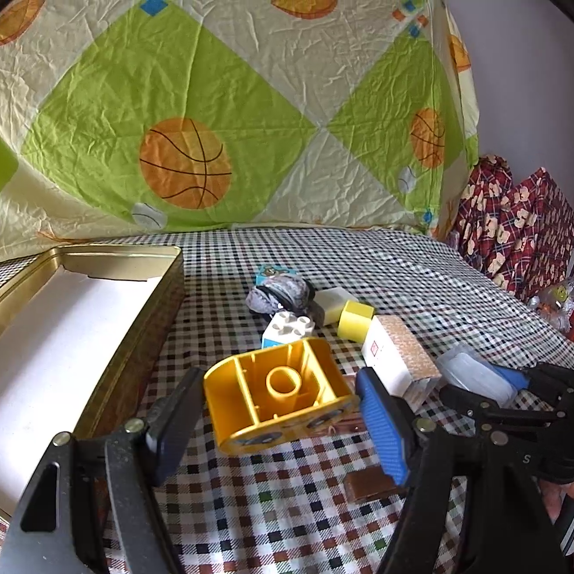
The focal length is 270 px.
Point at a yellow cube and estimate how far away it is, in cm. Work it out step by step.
Position in the image: (355, 319)
Edges: (349, 339), (360, 303)
Apparent size = sqrt((360 - 349)^2 + (339 - 303)^2) = 38 px
True size ≈ 3.6 cm
Depth = focal length * true size / apparent size = 270 * 3.6 / 38 = 25.6 cm
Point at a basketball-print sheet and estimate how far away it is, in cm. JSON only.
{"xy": [100, 118], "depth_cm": 27.4}
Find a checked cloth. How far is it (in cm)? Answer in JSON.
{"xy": [269, 511], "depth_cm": 11.1}
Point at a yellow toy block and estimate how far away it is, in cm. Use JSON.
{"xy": [274, 395], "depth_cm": 9.5}
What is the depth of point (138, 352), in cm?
16.1
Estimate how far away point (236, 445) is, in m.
0.09
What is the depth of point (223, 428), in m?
0.09
